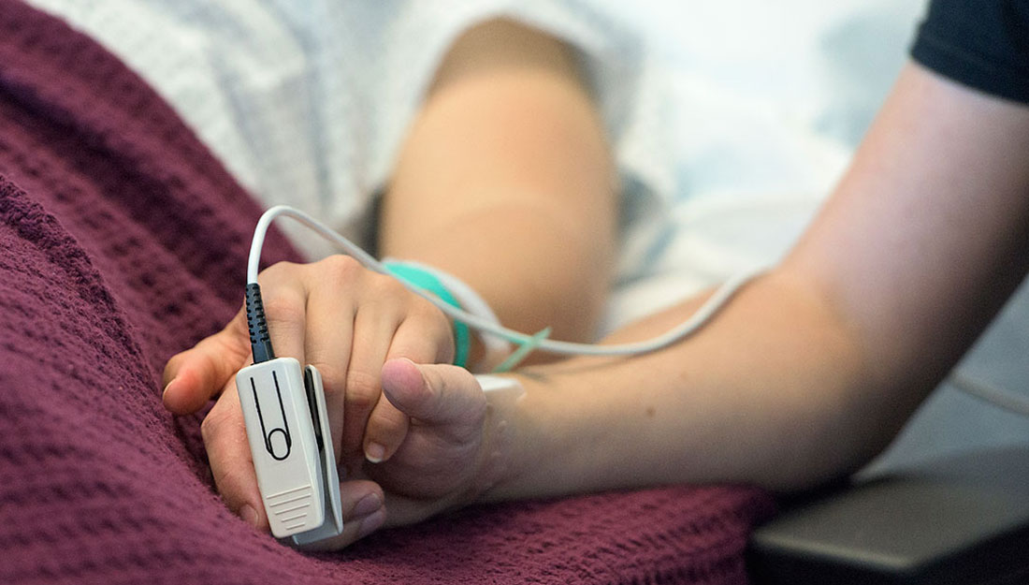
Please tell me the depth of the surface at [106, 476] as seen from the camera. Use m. 0.412
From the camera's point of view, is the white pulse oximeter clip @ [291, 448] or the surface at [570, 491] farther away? surface at [570, 491]
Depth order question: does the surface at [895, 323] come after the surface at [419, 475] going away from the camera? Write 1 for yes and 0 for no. 1
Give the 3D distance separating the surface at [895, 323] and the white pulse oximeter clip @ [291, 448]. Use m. 0.305
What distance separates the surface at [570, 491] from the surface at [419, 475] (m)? 0.093
